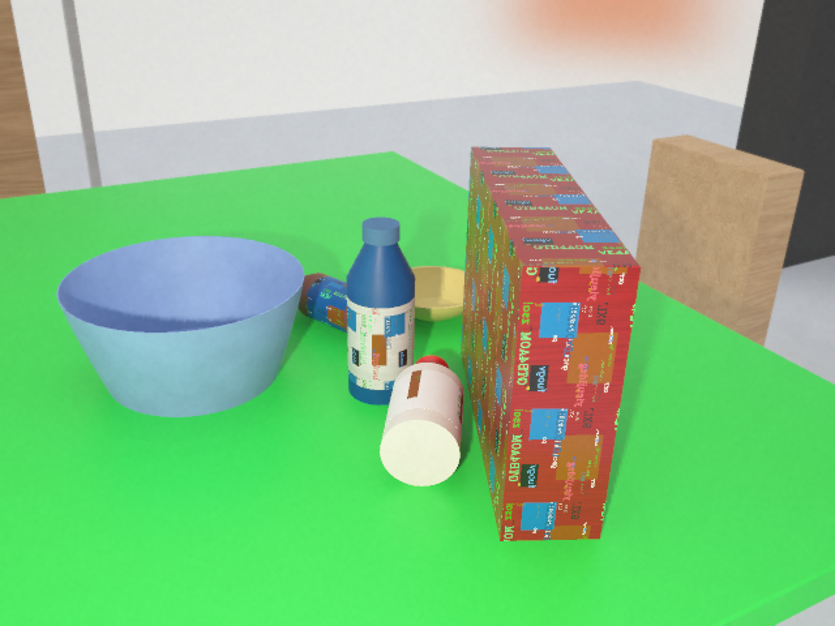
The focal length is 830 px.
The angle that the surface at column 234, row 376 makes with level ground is 73°.
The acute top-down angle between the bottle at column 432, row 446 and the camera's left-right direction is 85°.
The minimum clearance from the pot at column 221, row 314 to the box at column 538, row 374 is 140mm.
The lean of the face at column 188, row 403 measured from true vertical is 18°.
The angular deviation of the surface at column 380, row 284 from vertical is 25°.
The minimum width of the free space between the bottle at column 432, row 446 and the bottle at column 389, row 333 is 5mm.
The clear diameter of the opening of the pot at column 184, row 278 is 197mm.
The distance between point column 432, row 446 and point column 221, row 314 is 309mm.
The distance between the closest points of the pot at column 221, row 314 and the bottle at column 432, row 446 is 104mm.
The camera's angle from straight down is 64°.
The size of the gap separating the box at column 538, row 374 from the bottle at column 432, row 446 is 11mm.
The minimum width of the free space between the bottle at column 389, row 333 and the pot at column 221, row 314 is 40mm.
